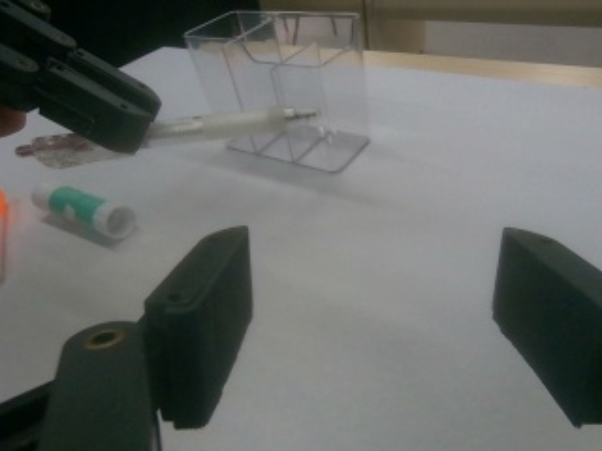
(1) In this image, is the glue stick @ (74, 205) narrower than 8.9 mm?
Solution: No
